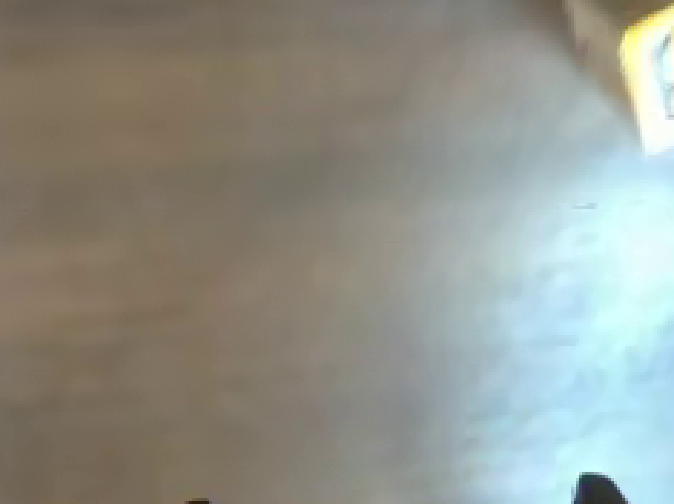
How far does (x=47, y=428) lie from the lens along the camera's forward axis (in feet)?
0.830

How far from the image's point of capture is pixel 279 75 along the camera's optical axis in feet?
0.684

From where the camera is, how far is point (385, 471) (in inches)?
11.39

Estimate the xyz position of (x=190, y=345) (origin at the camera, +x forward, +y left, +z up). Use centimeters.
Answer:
(24.6, 3.8, -2.4)

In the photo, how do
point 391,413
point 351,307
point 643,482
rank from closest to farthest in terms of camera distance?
point 351,307
point 391,413
point 643,482

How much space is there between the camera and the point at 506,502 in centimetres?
31.1

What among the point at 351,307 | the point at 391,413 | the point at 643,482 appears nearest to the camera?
the point at 351,307

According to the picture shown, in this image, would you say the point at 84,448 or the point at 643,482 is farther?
the point at 643,482

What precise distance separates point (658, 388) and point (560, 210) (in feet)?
0.278

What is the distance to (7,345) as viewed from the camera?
23.5 cm

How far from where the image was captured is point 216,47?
20.2 cm

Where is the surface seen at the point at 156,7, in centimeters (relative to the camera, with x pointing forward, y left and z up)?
(19.4, 3.8, 5.1)

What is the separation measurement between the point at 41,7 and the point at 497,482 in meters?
0.203

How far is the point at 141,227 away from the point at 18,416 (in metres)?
0.066

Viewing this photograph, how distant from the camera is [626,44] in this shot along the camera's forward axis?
0.608 feet

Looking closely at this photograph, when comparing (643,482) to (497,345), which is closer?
(497,345)

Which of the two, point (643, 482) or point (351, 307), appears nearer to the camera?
point (351, 307)

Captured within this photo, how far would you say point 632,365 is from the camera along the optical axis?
285 millimetres

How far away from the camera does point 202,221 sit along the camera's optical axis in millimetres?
226

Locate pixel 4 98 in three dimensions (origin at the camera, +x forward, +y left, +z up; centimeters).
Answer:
(19.9, 7.0, 3.3)

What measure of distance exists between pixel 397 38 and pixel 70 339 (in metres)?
0.111

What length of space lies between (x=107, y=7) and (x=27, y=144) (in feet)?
0.120

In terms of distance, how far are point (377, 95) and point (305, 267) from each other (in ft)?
0.164
